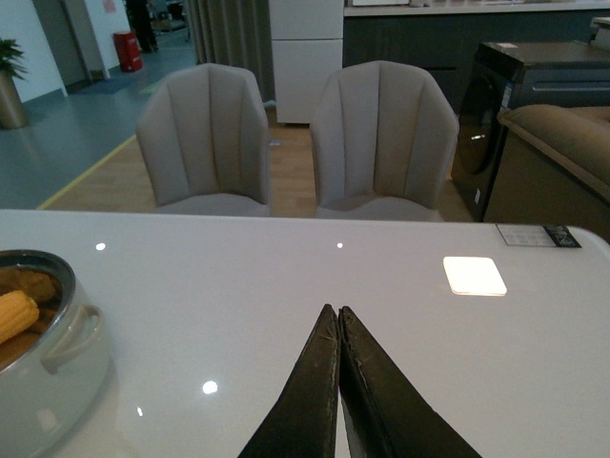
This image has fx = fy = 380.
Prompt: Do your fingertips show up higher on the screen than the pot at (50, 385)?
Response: Yes.

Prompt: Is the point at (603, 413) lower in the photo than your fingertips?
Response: Yes.

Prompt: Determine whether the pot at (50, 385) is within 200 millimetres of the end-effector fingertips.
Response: No.

